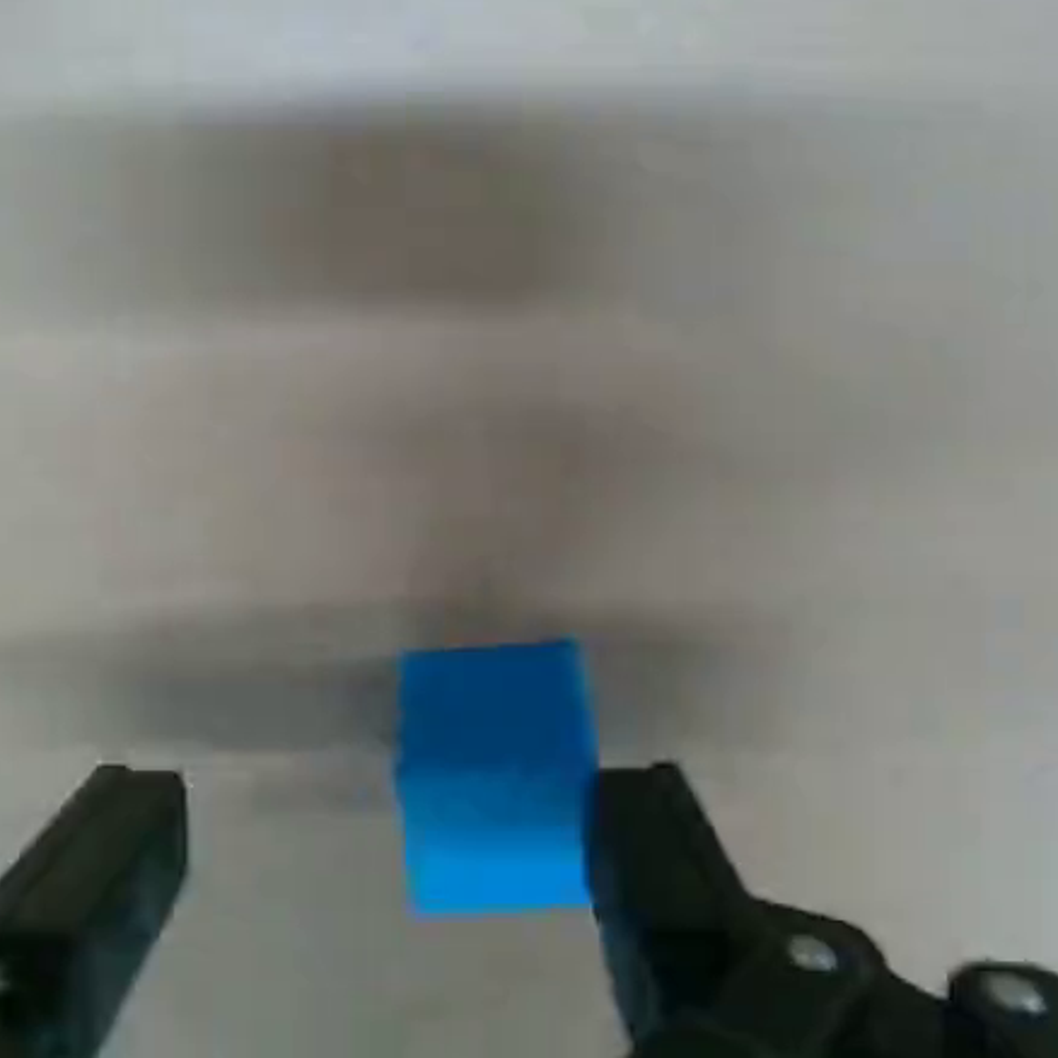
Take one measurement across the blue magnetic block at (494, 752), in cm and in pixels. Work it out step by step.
Physical span: about 4.7 cm
Endpoints: (486, 649), (508, 911)
Span in pixels = sqrt((508 - 486)^2 + (911 - 649)^2) = 263 px
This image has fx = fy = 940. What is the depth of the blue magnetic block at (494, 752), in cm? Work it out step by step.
Depth = focal length * physical span / span in pixels = 940 * 4.7 / 263 = 16.8 cm
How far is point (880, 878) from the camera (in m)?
0.21
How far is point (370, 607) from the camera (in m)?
0.18
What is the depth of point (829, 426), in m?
0.17
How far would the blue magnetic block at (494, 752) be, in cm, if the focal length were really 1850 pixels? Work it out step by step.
Depth = focal length * physical span / span in pixels = 1850 * 4.7 / 263 = 33.1 cm
